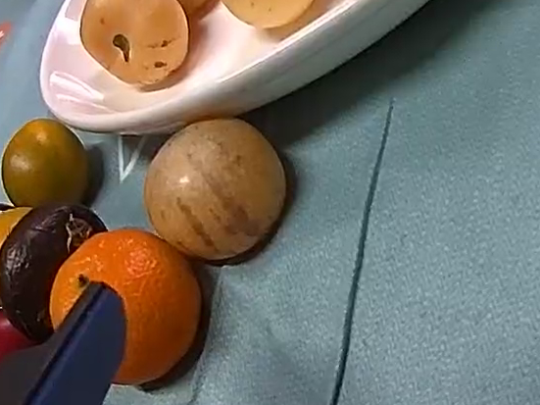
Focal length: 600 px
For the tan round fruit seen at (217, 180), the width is 0.04 meters.
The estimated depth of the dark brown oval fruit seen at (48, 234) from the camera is 0.17 meters.
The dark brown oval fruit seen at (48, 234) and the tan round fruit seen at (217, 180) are 0.06 meters apart.
